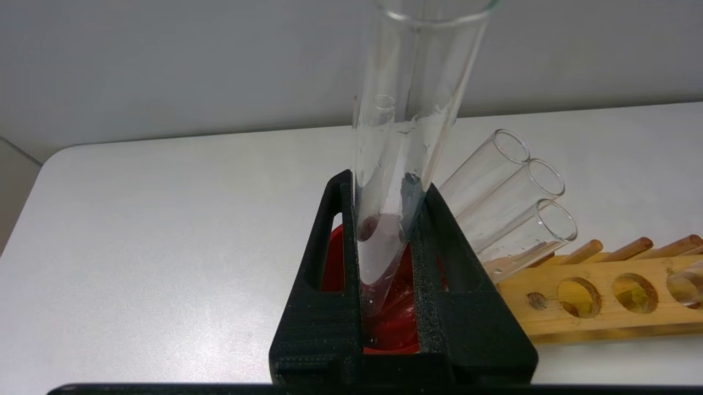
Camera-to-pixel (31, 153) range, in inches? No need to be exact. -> around 15in
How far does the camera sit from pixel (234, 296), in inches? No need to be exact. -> around 11in
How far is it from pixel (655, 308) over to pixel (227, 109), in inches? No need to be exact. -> around 14in
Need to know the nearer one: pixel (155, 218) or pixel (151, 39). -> pixel (151, 39)
